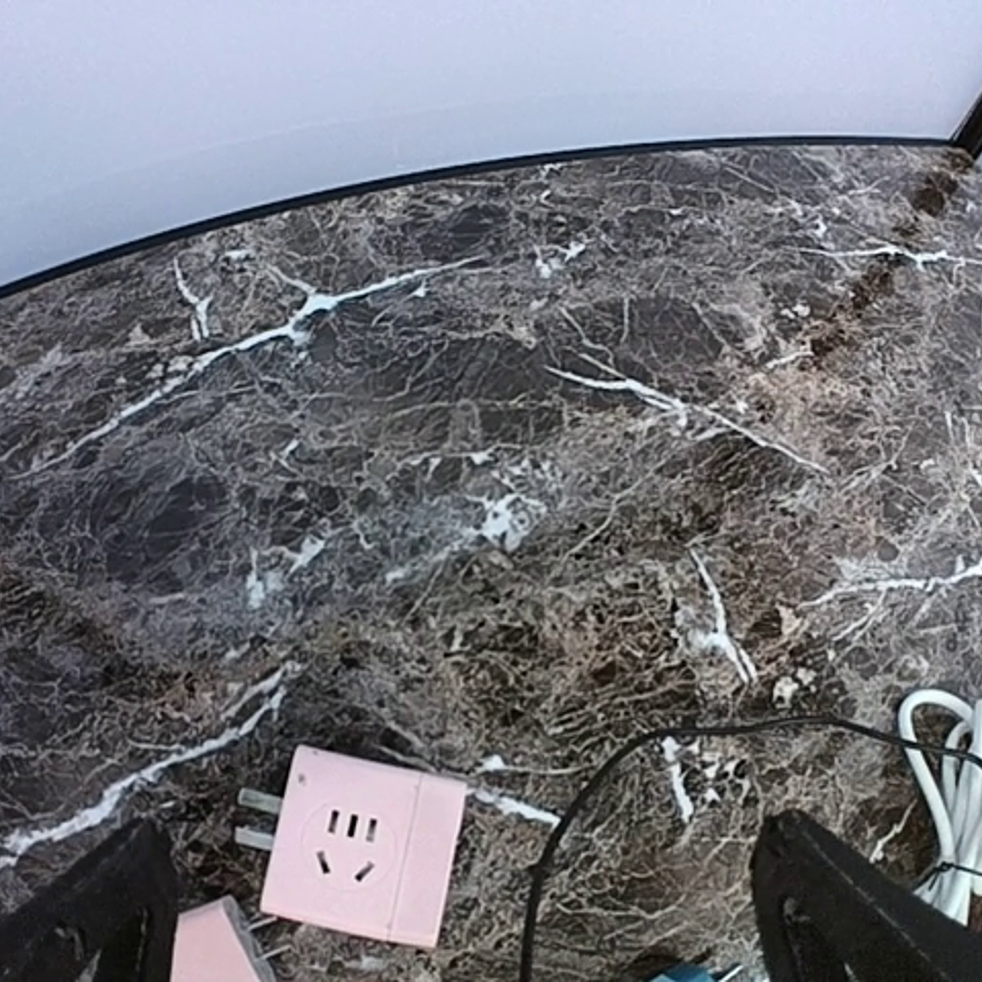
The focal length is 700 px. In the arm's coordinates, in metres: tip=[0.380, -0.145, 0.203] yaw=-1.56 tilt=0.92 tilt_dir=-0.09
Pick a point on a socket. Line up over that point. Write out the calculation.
Socket: pixel (365, 839)
Where the gripper would land: (423, 854)
Gap right in the image ≈ -0.019 m
Gap up in the image ≈ 0.005 m
Image right, in the arm's axes = (cos(yaw), sin(yaw)) = (cos(-1.56), sin(-1.56)) = (0.011, -1.000)
Image up, in the arm's axes = (-sin(yaw), cos(yaw)) = (1.000, 0.011)
Move = gap right × image right + gap up × image up = -0.019 × (0.011, -1.000) + 0.005 × (1.000, 0.011) = (0.005, 0.019) m
New position = tip + move = (0.380, -0.145) + (0.005, 0.019) = (0.385, -0.126) m
Length of the move = √(0.005² + 0.019²) = 0.01965 m
Lined up before moving (within 0.02 m)? 0.01965 < 0.02, so yes
